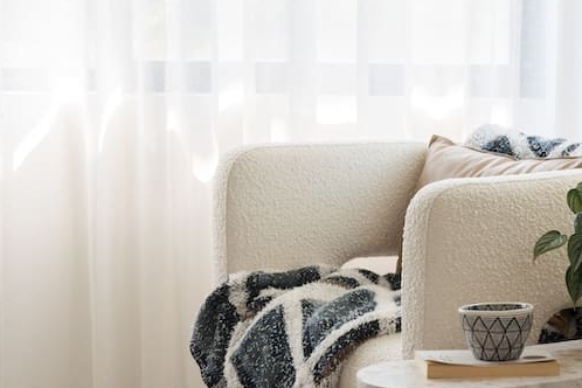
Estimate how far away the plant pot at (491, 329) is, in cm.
278.5
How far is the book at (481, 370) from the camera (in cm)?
275.4
